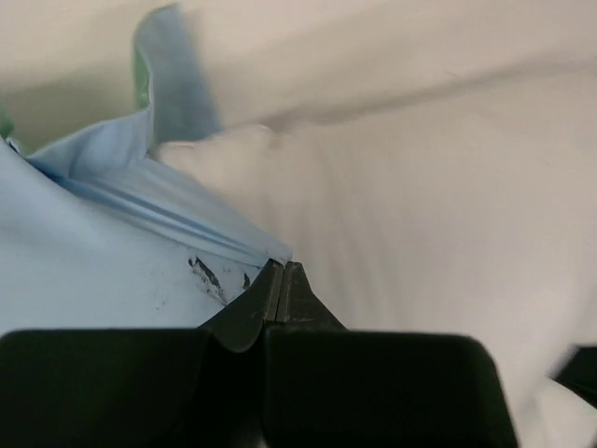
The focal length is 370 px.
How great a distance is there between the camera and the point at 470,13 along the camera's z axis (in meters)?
0.354

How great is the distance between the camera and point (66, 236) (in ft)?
0.669

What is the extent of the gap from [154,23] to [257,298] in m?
0.298

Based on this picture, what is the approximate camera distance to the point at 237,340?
0.071 meters

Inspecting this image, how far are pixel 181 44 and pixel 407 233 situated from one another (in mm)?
248

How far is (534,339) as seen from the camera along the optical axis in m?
0.214

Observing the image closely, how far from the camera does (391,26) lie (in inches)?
13.55

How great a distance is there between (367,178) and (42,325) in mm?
208

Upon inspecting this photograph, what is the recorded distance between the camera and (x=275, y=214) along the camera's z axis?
226 mm

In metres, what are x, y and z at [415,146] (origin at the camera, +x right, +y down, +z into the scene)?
(0.081, -0.056, 0.253)

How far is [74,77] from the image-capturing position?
12.18 inches

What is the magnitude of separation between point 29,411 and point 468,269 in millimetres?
228

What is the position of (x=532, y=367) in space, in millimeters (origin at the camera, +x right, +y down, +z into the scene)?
(139, 83, 215)

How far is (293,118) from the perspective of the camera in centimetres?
34.5

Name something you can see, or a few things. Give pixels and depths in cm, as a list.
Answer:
- pillow [430, 214]: 23.2 cm
- pillowcase [84, 252]: 20.5 cm

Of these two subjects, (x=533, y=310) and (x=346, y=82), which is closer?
(x=533, y=310)

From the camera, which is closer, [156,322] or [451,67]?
[156,322]
